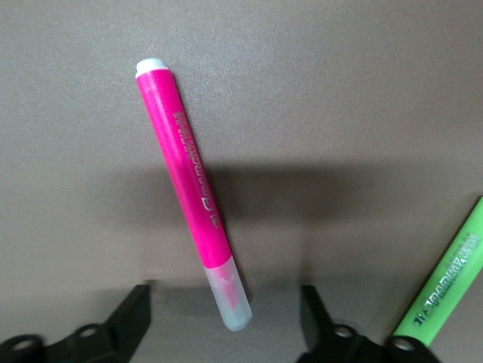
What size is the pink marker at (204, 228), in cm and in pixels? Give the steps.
True span ~ 13.2 cm
Edges: (148, 59), (238, 329)
Span in pixels = sqrt((238 - 148)**2 + (329 - 59)**2) = 285 px
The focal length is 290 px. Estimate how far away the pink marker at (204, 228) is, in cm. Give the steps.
Distance = focal length * true span / span in pixels = 290 * 13.2 / 285 = 13.4 cm
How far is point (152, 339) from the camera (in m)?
0.155
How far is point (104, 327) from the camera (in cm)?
11.3
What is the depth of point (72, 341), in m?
0.104
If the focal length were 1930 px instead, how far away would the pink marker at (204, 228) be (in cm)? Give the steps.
Distance = focal length * true span / span in pixels = 1930 * 13.2 / 285 = 89.4 cm
